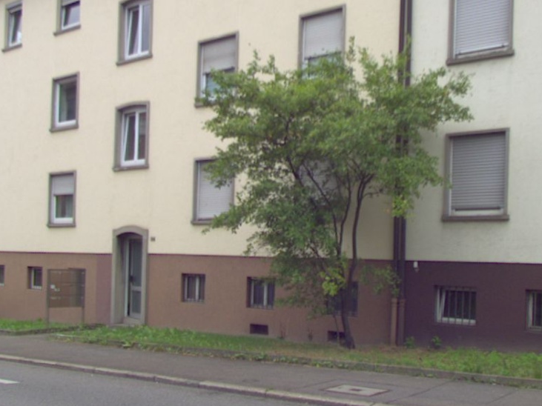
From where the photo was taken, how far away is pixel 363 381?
1062 cm

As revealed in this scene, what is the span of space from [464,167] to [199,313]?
301 inches

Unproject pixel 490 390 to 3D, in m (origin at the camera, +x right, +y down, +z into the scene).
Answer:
(2.91, 2.42, 9.74)

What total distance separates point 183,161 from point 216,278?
313 cm

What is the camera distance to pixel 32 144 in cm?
2367

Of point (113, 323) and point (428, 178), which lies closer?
point (428, 178)

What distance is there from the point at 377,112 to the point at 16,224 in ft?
50.8

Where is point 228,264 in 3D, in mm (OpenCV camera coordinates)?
(-1027, 1448, 17741)

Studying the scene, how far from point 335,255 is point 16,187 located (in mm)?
14332

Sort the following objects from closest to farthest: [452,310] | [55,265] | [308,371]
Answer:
[308,371]
[452,310]
[55,265]

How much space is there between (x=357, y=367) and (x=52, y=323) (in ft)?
44.9

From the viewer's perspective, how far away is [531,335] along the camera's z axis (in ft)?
42.5

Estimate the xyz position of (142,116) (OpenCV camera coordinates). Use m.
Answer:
(-3.65, -2.36, 21.16)

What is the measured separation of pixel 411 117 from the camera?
1190cm

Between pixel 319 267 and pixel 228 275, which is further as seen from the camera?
pixel 228 275

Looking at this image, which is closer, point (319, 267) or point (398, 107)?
point (398, 107)

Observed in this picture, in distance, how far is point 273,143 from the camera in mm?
15874

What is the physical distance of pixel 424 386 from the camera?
33.2 feet

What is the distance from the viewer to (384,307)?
586 inches

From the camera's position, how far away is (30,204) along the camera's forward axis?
23.6m

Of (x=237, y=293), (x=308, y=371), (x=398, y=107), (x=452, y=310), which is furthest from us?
(x=237, y=293)

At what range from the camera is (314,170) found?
1508 centimetres

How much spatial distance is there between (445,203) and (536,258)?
2.02 m
